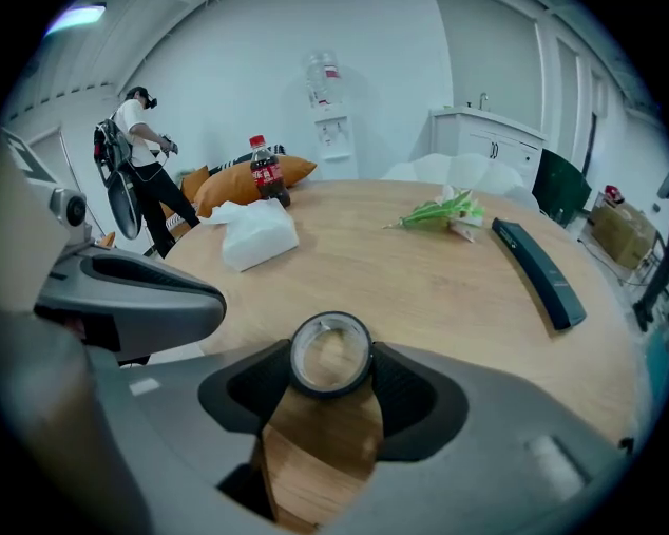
Give a pixel on a small round roll, and its distance along the optical axis in millimetres. Answer: [330, 355], 106 mm
From the camera, how far is the point at [359, 133]? Answer: Close to 1159 mm.
Guess how far the point at [310, 364] is from the lens. Answer: The depth is 102 mm.
